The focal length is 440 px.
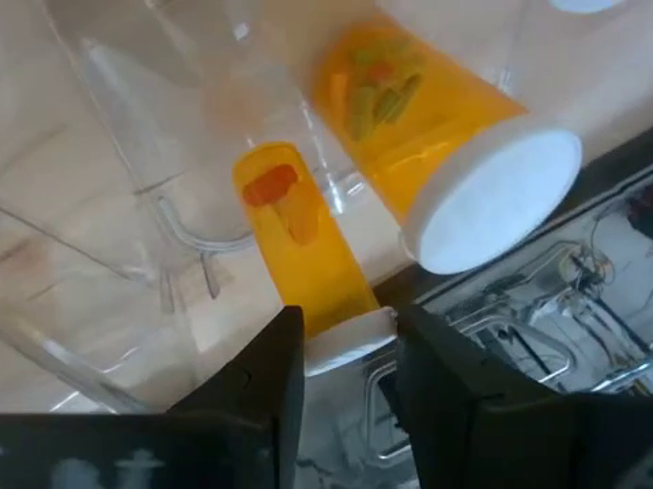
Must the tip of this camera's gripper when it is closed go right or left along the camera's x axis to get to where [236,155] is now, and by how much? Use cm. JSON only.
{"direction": "left", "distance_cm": 3.3}

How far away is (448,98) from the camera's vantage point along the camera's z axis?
0.112 m

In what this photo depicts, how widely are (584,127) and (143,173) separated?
232mm

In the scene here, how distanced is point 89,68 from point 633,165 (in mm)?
304

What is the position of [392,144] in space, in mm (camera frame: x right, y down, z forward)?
(17, -26, 117)

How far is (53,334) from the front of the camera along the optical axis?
0.178m

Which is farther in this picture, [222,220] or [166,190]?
[222,220]

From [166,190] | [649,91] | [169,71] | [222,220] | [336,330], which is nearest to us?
[336,330]

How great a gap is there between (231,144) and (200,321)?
10.5 centimetres

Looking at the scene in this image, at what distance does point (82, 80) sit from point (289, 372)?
98 millimetres

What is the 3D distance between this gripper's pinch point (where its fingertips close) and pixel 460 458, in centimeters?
4.9

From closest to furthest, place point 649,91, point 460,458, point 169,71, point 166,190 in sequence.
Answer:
point 460,458 → point 169,71 → point 166,190 → point 649,91

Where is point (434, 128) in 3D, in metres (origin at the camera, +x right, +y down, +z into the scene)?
(0.026, -0.028, 0.110)

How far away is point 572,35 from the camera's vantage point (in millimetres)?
191

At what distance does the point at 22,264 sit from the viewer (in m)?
0.147

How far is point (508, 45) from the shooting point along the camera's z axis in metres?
0.177

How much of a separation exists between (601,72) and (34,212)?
25.4 cm

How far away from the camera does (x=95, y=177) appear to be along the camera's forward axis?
136 millimetres

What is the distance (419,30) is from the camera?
6.04 inches

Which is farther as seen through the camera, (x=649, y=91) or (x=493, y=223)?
(x=649, y=91)

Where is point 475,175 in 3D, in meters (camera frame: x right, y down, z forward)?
(0.034, -0.016, 0.104)

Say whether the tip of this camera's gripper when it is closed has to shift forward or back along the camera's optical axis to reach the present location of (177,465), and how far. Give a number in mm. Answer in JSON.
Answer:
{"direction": "back", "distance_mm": 72}

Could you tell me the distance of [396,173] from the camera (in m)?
0.114

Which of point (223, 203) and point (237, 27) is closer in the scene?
point (237, 27)

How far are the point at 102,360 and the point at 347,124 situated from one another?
0.166 metres

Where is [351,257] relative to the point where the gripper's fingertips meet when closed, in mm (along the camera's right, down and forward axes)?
(6, -15, 13)

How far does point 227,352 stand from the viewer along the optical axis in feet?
0.828
